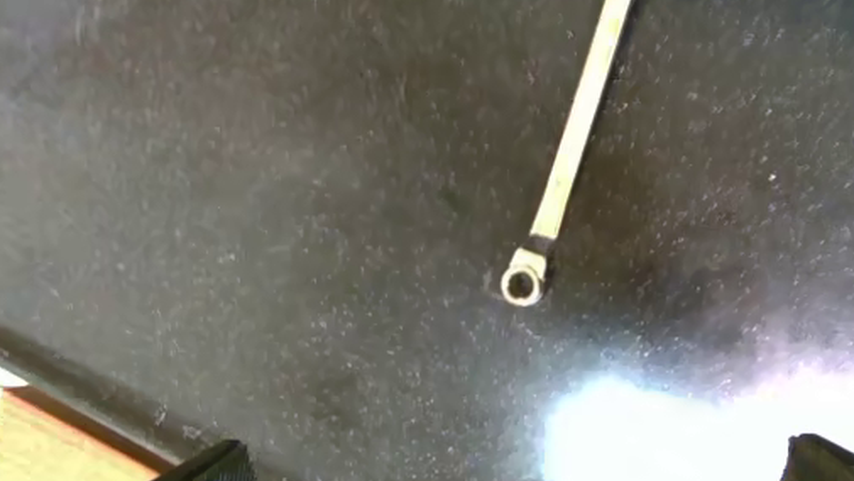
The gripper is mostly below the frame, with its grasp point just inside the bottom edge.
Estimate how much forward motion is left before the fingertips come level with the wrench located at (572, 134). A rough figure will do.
19 centimetres
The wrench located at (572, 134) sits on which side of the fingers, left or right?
right
